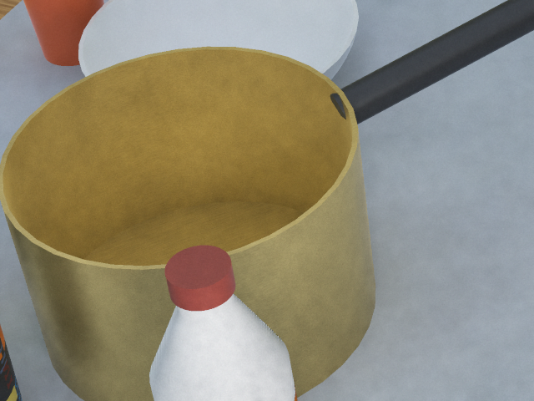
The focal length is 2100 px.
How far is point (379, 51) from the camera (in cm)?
140.4
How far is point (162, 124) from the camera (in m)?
1.257
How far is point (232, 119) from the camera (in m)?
1.253
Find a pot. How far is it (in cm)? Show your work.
Position in the image: (214, 182)
Edge pixels: (259, 50), (309, 389)
Apparent size = √((309 − 259)² + (389 − 50)²) = 343 px
Real size ≈ 20.2 cm
Depth = focal length × real size / apparent size = 2100 × 20.2 / 343 = 123.7 cm
